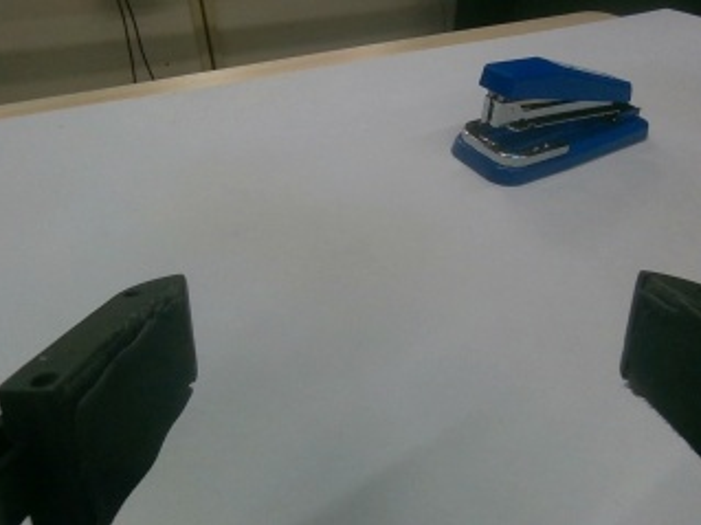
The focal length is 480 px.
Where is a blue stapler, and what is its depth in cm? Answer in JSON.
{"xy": [559, 117], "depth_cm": 28.9}
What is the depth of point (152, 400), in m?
0.08
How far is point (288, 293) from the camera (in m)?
0.21
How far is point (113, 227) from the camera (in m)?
0.25
